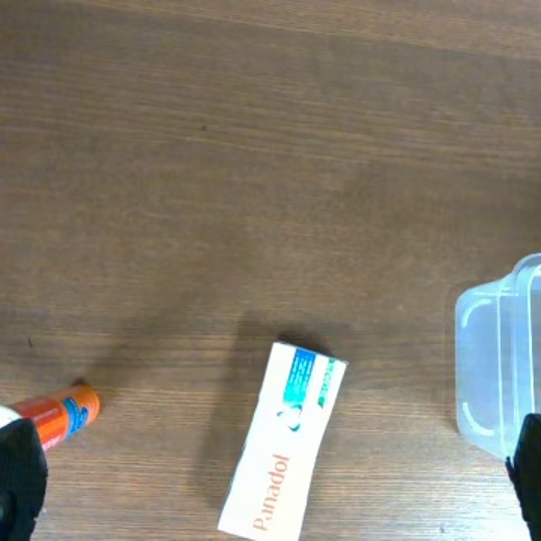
Would 70 millimetres of travel straight ahead put the fingertips further forward than the box seen at (263, 508)?
(A) No (B) Yes
=> A
Which horizontal side of the robot's hand does the box seen at (263, 508) occupy in the photo?
(A) left (B) right
=> A
